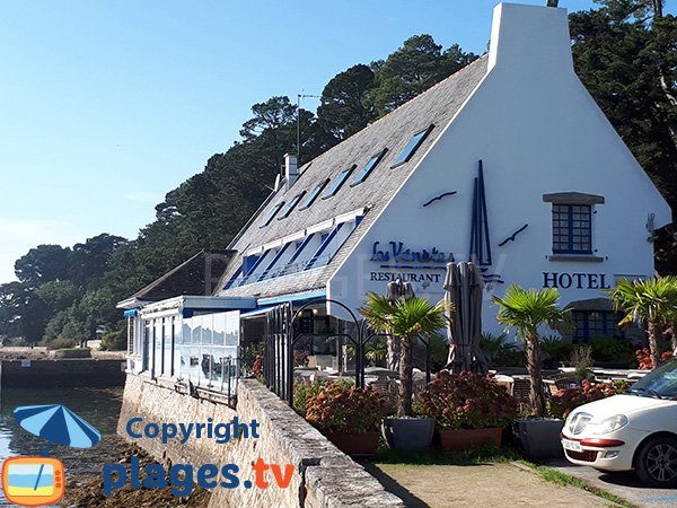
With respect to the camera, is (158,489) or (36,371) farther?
(36,371)

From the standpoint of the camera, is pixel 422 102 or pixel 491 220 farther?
pixel 422 102

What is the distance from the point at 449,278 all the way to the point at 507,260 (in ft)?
34.8

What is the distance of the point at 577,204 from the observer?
2755cm

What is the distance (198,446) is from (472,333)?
25.8 feet

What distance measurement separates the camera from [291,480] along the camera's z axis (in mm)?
8562

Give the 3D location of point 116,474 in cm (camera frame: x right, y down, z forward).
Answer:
(-608, 605, 2512)

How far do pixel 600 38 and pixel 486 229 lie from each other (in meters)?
14.5

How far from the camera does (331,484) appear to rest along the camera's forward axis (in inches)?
275

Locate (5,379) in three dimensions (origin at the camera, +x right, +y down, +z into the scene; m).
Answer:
(-22.87, 8.63, 62.88)

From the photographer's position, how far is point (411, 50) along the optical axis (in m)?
76.5

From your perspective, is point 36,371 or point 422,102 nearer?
point 422,102

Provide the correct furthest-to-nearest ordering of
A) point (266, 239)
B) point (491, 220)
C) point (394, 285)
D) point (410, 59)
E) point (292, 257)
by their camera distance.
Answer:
point (410, 59) → point (266, 239) → point (292, 257) → point (491, 220) → point (394, 285)

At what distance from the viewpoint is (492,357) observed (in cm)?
2422

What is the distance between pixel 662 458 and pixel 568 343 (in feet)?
48.5

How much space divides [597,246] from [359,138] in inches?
578

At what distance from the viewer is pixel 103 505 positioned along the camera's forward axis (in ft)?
66.7

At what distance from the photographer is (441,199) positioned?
86.8 feet

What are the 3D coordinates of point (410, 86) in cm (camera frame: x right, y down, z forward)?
(567, -1325, 7250)

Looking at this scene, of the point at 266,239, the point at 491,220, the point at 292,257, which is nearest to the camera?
the point at 491,220

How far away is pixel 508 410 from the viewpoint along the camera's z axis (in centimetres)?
1315

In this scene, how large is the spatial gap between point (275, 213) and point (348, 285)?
18511mm

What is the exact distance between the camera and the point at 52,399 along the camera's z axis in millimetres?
54469
